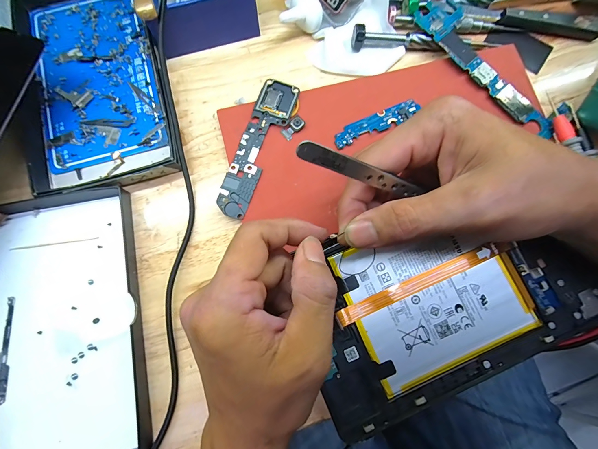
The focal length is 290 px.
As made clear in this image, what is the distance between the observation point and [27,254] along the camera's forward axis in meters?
0.206

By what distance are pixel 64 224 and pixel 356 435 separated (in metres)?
0.246

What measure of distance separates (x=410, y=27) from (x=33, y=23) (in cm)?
31.1

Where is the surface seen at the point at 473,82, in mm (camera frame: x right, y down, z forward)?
(138, -112, 227)

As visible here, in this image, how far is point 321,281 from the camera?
0.132m

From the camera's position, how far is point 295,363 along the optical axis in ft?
0.415

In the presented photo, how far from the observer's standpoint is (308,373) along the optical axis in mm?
126

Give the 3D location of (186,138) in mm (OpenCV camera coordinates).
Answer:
(-88, -67, 226)

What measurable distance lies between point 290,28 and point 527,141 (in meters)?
0.205

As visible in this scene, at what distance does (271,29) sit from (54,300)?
267 millimetres

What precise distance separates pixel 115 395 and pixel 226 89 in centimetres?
23.6

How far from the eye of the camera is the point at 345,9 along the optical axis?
0.245m

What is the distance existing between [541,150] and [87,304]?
0.922ft

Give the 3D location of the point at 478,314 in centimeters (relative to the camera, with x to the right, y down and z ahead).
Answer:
(12.1, 6.1, 19.5)

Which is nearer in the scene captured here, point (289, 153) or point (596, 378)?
point (289, 153)

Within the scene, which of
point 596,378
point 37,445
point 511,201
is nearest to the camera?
point 511,201

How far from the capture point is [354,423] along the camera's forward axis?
180 millimetres

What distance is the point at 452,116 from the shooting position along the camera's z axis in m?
0.134

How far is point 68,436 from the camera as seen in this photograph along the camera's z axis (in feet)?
0.614

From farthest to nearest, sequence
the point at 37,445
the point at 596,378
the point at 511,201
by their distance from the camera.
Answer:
the point at 596,378
the point at 37,445
the point at 511,201

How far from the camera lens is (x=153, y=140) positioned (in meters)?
0.216

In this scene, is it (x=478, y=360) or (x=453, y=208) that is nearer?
(x=453, y=208)

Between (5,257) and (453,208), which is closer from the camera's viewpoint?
(453,208)
